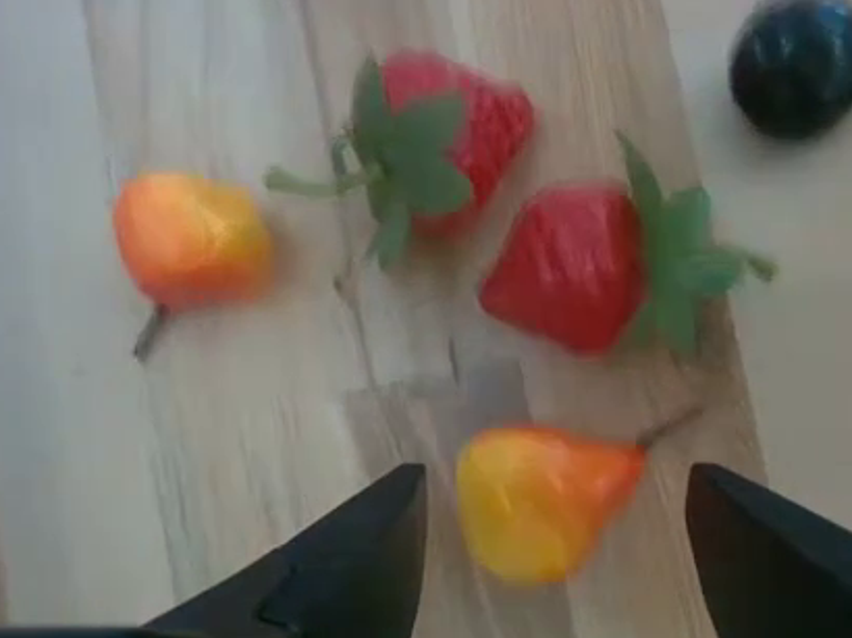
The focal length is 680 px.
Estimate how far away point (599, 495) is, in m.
0.114
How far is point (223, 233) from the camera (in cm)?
12.9
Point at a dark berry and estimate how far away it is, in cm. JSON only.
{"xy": [801, 63], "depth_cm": 11.3}
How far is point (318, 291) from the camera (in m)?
0.146
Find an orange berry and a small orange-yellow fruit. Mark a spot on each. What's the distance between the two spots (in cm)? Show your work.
Orange berry: at (194, 237), depth ≈ 12.6 cm
Small orange-yellow fruit: at (537, 501), depth ≈ 11.2 cm
Gap in the image plane ≈ 7.9 cm
Depth gap = 12.6 - 11.2 = 1.4 cm
Total distance = √(gap in the image plane² + depth gap²) = √(7.9² + 1.4²) = 8.0 cm
